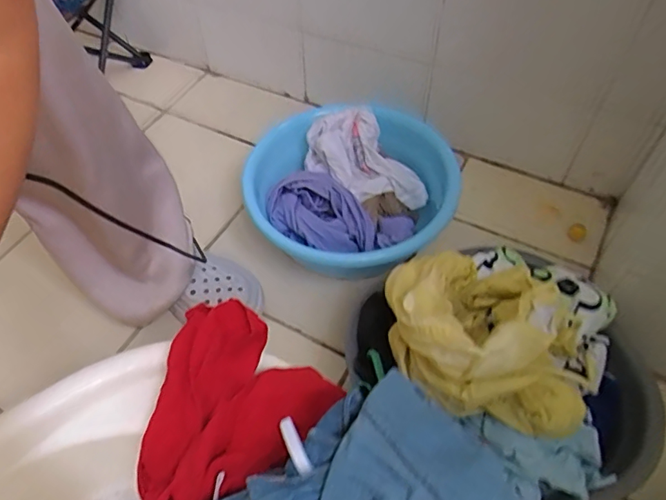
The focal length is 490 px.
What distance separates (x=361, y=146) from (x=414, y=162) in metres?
0.093

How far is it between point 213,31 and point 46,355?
702mm

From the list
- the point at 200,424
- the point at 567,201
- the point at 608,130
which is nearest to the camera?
the point at 200,424

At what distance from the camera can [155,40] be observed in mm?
1070

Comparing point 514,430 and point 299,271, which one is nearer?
point 514,430

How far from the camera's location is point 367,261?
65.0cm

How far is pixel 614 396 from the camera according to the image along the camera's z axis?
22.02 inches

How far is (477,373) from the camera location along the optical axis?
1.403 ft

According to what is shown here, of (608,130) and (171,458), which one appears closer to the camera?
(171,458)

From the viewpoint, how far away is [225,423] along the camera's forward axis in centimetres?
39.7

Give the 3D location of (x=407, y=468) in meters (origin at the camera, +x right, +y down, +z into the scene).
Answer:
(0.042, 0.126, 0.290)

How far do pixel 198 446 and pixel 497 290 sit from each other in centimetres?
33.1

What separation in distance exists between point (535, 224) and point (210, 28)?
74.4 centimetres

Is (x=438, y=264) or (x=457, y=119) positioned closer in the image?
(x=438, y=264)

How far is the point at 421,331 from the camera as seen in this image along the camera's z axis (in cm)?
44.2

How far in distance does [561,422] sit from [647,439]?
0.427ft

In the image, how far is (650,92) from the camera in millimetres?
679

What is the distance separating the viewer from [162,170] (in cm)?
62.1

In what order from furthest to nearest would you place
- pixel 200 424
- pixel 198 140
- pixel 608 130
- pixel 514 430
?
1. pixel 198 140
2. pixel 608 130
3. pixel 514 430
4. pixel 200 424

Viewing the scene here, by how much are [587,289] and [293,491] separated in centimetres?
41.3

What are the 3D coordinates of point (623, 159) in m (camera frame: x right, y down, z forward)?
(0.447, -0.141, 0.802)

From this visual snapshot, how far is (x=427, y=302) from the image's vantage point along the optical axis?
1.494ft

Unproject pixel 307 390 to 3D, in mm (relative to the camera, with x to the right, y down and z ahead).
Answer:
(-22, 116, 407)
